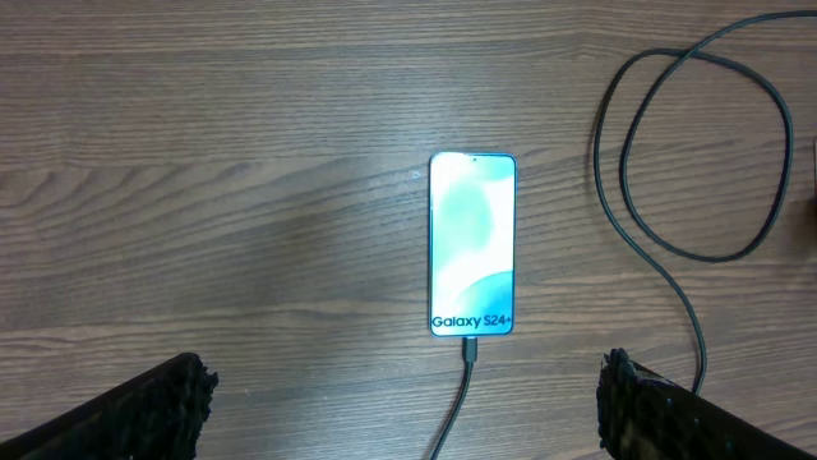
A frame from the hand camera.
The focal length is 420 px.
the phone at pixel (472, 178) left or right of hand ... right
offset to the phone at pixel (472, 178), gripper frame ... 5.4 cm right, 4.4 cm down, 26.8 cm forward
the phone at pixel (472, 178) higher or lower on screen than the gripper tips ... higher
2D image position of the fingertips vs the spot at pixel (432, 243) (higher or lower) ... lower
